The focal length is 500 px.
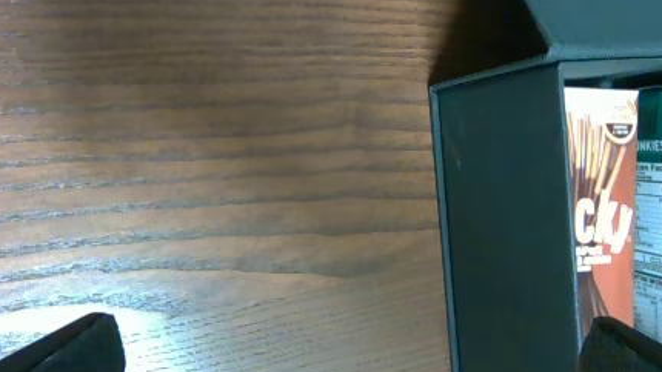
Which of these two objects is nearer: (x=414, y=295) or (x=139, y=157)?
(x=139, y=157)

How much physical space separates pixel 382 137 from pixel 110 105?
0.117 metres

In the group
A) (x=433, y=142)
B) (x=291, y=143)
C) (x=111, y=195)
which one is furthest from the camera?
(x=433, y=142)

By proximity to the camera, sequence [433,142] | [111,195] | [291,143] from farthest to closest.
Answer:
[433,142]
[291,143]
[111,195]

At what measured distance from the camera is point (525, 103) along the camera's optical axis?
18.2 centimetres

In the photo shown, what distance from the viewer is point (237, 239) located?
0.703 feet

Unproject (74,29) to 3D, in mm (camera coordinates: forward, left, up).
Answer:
(188, 97, 59)

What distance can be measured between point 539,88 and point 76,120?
0.172 meters

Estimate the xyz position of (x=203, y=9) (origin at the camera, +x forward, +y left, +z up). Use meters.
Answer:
(0.203, 0.052, 0.072)

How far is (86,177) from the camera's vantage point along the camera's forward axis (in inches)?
7.62

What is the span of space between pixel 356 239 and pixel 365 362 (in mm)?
59

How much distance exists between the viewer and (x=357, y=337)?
0.236m

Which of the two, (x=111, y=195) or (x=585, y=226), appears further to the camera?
(x=585, y=226)

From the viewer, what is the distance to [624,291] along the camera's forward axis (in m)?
0.245

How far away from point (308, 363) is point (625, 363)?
0.167 metres

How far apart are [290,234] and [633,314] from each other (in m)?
0.197

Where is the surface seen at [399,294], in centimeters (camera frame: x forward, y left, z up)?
(24.2, -3.3, -5.2)

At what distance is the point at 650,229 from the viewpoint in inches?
10.11

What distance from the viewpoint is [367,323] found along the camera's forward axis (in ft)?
0.777

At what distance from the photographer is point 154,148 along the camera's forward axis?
201mm

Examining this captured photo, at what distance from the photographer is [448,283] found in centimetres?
24.9

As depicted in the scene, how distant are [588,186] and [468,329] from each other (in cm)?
8.9

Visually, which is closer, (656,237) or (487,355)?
(487,355)
